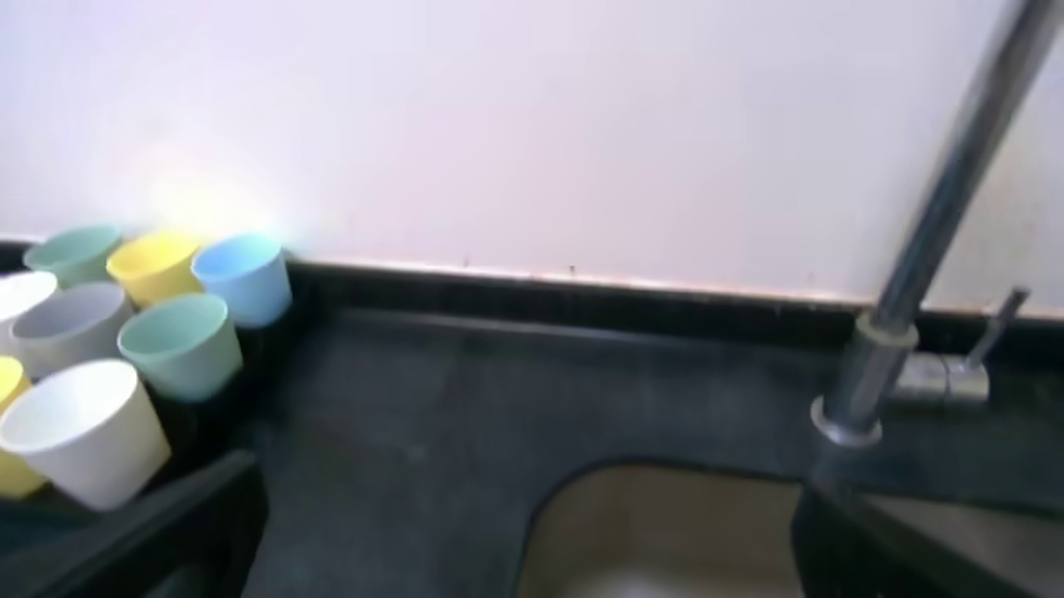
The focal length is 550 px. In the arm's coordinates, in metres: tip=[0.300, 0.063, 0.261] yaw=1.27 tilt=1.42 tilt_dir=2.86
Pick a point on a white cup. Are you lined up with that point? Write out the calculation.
White cup: pixel (105, 424)
Spot straight below the gripper: below the image
Offset right in the image ≈ -0.278 m
Offset up in the image ≈ 0.159 m
Image right, in the arm's axes = (cos(yaw), sin(yaw)) = (cos(1.27), sin(1.27)) = (0.296, 0.955)
Image up, in the arm's axes = (-sin(yaw), cos(yaw)) = (-0.955, 0.296)
Move = offset right * image right + offset up * image up = -0.278 * (0.296, 0.955) + 0.159 * (-0.955, 0.296) = (-0.234, -0.218) m
New position = tip + move = (0.300, 0.063) + (-0.234, -0.218) = (0.066, -0.155) m
Length of the move = sqrt((-0.234)^2 + (-0.218)^2) = 0.320 m
Lined up (within 0.02 m)? 0.320 >= 0.02, so no
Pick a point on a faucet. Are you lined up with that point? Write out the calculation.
Faucet: pixel (885, 371)
Spot straight below the gripper: below the image
Offset right in the image ≈ 0.219 m
Offset up in the image ≈ 0.210 m
Image right, in the arm's axes = (cos(yaw), sin(yaw)) = (cos(1.27), sin(1.27)) = (0.296, 0.955)
Image up, in the arm's axes = (-sin(yaw), cos(yaw)) = (-0.955, 0.296)
Move = offset right * image right + offset up * image up = 0.219 * (0.296, 0.955) + 0.210 * (-0.955, 0.296) = (-0.136, 0.271) m
New position = tip + move = (0.300, 0.063) + (-0.136, 0.271) = (0.164, 0.334) m
Length of the move = sqrt((-0.136)^2 + 0.271^2) = 0.303 m
Lined up (within 0.02 m)? 0.303 >= 0.02, so no
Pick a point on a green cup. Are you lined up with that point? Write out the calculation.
Green cup: pixel (157, 338)
Spot straight below the gripper: below the image
Offset right in the image ≈ -0.308 m
Offset up in the image ≈ 0.255 m
Image right, in the arm's axes = (cos(yaw), sin(yaw)) = (cos(1.27), sin(1.27)) = (0.296, 0.955)
Image up, in the arm's axes = (-sin(yaw), cos(yaw)) = (-0.955, 0.296)
Move = offset right * image right + offset up * image up = -0.308 * (0.296, 0.955) + 0.255 * (-0.955, 0.296) = (-0.335, -0.219) m
New position = tip + move = (0.300, 0.063) + (-0.335, -0.219) = (-0.035, -0.156) m
Length of the move = sqrt((-0.335)^2 + (-0.219)^2) = 0.400 m
Lined up (within 0.02 m)? 0.400 >= 0.02, so no
